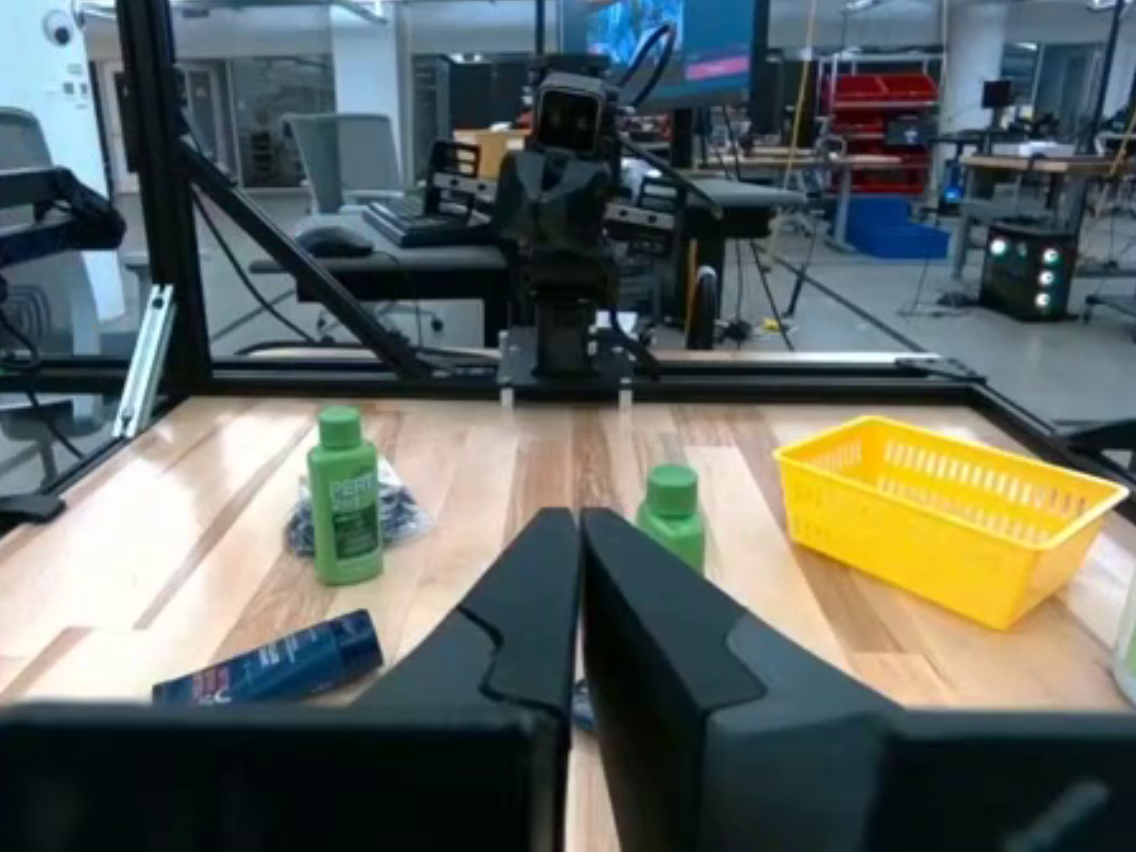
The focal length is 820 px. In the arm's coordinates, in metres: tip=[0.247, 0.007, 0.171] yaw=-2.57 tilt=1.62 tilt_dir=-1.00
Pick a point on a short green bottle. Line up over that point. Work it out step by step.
Short green bottle: at (341, 462)
Where the gripper would land: below the image
Gap right in the image ≈ -0.096 m
Gap up in the image ≈ 0.314 m
Image right, in the arm's axes = (cos(yaw), sin(yaw)) = (cos(-2.57), sin(-2.57)) = (-0.841, -0.541)
Image up, in the arm's axes = (-sin(yaw), cos(yaw)) = (0.541, -0.841)
Move = gap right · image right + gap up · image up = -0.096 · (-0.841, -0.541) + 0.314 · (0.541, -0.841) = (0.251, -0.212) m
Goal = tip + move = (0.247, 0.007) + (0.251, -0.212) = (0.498, -0.205) m
Distance to move = √(0.251² + (-0.212)²) = 0.329 m
Lined up already (within 0.02 m)? 0.329 ≥ 0.02, so no
